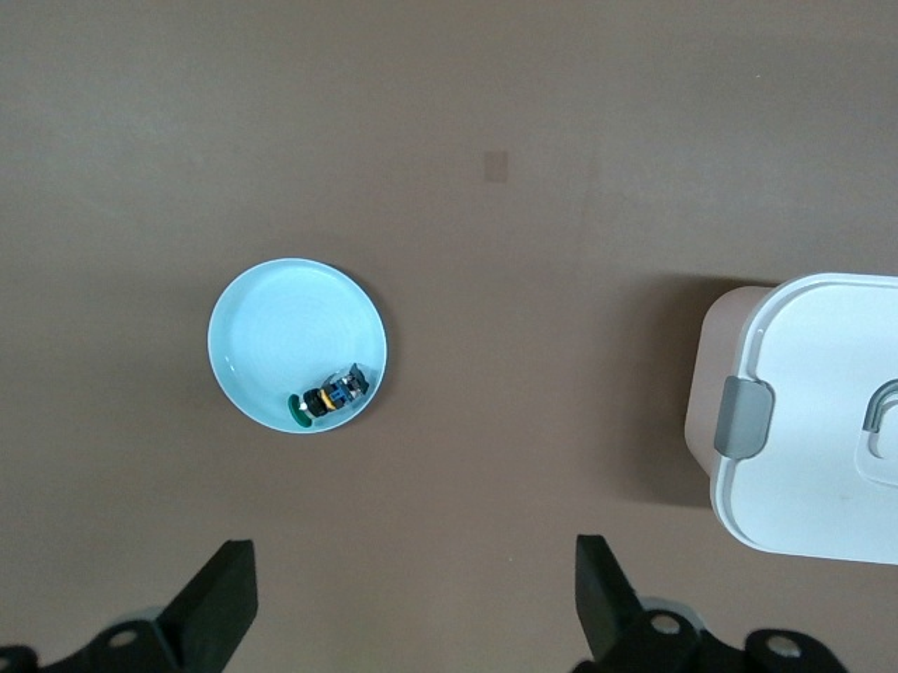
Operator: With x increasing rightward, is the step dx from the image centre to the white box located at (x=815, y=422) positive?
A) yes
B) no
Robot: A
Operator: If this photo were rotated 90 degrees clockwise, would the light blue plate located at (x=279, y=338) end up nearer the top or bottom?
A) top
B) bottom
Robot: A
